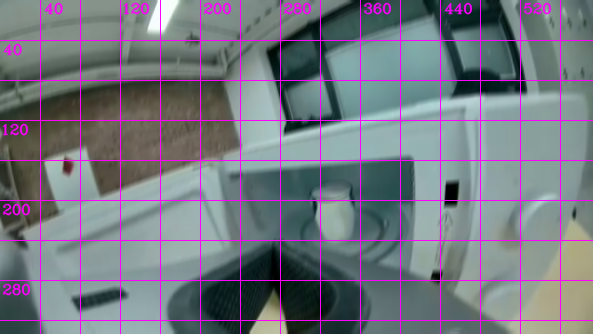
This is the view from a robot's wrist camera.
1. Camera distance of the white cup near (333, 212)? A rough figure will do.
27cm.
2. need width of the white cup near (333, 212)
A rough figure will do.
7cm.
